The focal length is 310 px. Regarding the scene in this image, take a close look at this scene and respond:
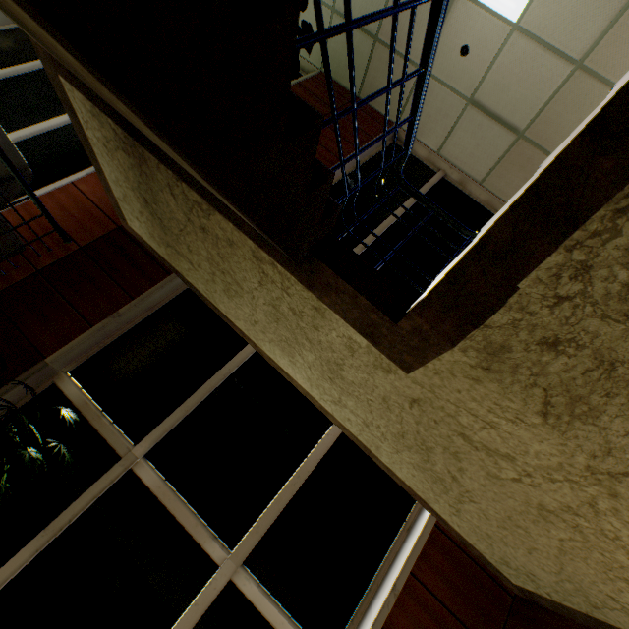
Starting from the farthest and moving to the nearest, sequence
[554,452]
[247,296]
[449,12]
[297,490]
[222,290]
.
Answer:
[449,12] > [297,490] > [222,290] > [247,296] > [554,452]

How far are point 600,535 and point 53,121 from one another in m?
7.40

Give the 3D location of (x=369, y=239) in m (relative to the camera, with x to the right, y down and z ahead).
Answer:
(0.86, -1.18, 4.95)

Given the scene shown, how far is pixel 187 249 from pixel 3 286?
7.39 feet

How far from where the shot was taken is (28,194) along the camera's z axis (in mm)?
3117

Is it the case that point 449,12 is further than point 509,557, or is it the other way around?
point 449,12

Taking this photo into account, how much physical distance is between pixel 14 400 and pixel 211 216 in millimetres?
2861

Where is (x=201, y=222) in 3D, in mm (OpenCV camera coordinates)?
(-850, -694, 2375)

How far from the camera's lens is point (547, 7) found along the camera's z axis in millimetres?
4039

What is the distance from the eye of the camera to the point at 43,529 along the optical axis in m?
2.73

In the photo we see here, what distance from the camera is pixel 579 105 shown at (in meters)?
4.42

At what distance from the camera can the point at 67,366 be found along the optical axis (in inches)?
132

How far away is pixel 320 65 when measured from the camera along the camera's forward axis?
648cm

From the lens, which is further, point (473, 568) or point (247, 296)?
point (473, 568)

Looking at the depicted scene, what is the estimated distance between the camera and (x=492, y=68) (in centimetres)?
476

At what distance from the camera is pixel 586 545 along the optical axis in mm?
1757

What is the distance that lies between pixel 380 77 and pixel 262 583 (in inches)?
304

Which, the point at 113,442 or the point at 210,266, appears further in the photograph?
the point at 113,442

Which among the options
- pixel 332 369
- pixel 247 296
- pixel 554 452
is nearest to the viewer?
pixel 554 452

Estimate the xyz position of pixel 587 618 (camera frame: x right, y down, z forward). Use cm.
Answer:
(206, 230, 238)

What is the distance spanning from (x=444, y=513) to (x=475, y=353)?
239 cm

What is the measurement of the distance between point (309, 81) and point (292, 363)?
6.09 meters

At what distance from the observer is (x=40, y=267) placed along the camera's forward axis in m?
3.60
